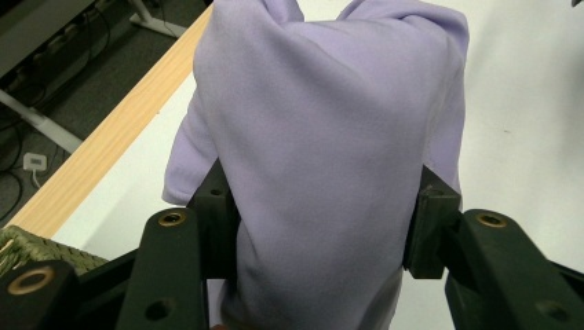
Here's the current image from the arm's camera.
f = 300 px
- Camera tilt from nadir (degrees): 31
